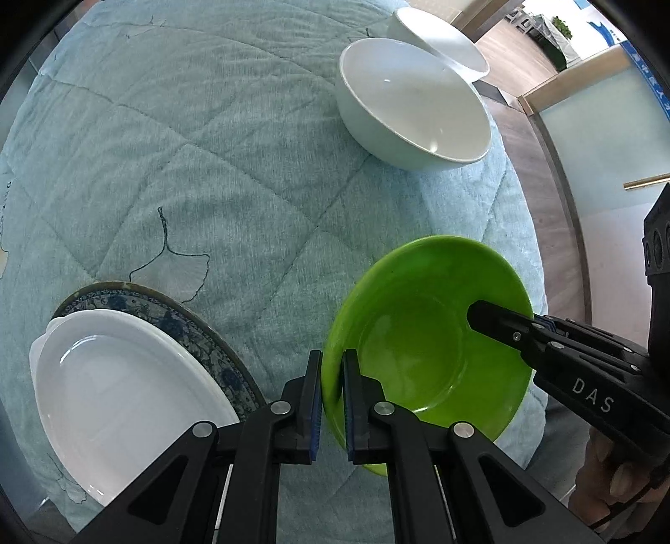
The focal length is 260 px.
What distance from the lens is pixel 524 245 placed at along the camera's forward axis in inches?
7.63

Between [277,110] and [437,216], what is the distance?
0.437ft

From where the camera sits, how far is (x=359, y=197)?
0.497 ft

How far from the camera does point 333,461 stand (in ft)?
0.464

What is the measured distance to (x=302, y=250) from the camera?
142 millimetres

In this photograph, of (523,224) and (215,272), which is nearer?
(215,272)

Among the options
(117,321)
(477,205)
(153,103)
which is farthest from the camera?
(477,205)

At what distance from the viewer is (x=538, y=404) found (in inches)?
7.81

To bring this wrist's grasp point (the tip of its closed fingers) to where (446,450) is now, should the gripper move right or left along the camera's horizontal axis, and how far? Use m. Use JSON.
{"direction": "right", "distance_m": 0.032}

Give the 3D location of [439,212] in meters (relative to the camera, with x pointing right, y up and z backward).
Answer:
(0.075, 0.054, -0.167)

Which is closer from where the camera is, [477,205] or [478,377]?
[478,377]

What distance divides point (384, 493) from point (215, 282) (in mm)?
194

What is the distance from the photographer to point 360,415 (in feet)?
0.238

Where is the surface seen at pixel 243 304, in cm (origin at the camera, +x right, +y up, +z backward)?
(-4.9, -0.8, -13.2)

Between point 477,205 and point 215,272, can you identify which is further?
point 477,205

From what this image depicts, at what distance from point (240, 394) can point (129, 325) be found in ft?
0.215

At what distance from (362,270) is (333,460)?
12.5cm

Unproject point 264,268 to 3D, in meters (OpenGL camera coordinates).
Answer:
(-0.038, 0.011, -0.136)

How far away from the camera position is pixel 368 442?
63mm

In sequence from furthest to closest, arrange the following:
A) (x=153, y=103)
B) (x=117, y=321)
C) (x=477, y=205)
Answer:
(x=477, y=205) → (x=153, y=103) → (x=117, y=321)

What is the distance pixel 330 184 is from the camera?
0.147 metres

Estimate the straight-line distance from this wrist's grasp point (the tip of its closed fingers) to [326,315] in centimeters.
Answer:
2.4

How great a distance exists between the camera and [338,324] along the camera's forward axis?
0.323 ft

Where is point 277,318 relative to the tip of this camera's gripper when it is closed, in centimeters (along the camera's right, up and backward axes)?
(-3.1, 1.8, -0.7)

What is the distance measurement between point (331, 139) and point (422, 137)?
0.249ft

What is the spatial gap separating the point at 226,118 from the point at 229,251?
9.2 centimetres

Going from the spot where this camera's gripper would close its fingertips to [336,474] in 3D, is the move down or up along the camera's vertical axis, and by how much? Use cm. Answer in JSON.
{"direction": "down", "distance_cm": 9.2}
